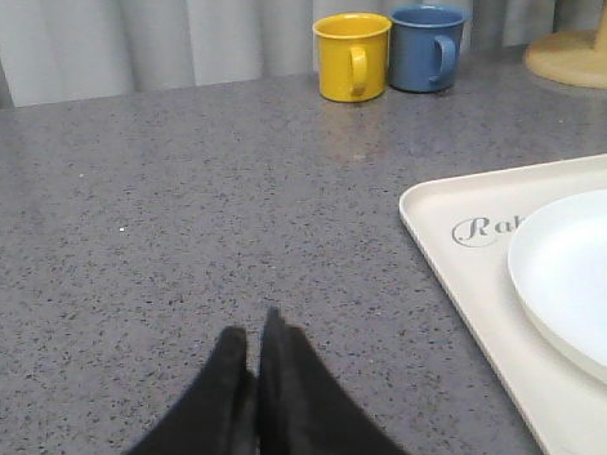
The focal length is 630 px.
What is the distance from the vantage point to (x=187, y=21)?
0.667 meters

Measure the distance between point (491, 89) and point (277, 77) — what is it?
22.7 cm

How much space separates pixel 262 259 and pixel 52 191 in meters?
0.208

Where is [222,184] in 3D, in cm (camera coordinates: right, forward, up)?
(-6.6, 50.7, 3.4)

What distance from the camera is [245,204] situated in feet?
1.576

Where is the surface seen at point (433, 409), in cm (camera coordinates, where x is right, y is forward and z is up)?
(6.3, 31.1, -8.8)

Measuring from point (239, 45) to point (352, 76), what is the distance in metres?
0.150

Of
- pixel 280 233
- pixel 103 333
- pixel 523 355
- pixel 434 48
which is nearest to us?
pixel 523 355

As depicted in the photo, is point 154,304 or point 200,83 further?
point 200,83

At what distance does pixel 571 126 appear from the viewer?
1.843ft

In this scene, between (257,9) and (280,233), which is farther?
(257,9)

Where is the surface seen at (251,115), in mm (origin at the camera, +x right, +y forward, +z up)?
(-51, 625, 111)

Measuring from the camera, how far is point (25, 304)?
389mm

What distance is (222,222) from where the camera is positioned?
459 millimetres

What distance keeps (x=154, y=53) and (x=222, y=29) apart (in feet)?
0.263

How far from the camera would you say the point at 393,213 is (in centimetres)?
45.8

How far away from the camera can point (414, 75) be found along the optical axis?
0.634m

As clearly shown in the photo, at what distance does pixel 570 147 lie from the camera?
53.0 centimetres

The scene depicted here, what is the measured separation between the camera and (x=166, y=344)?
1.162 ft

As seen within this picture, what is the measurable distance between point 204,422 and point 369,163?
0.454m

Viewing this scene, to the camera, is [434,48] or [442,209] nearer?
[442,209]

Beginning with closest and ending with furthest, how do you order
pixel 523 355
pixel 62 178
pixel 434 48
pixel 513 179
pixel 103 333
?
pixel 523 355
pixel 103 333
pixel 513 179
pixel 62 178
pixel 434 48

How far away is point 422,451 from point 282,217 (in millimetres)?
214
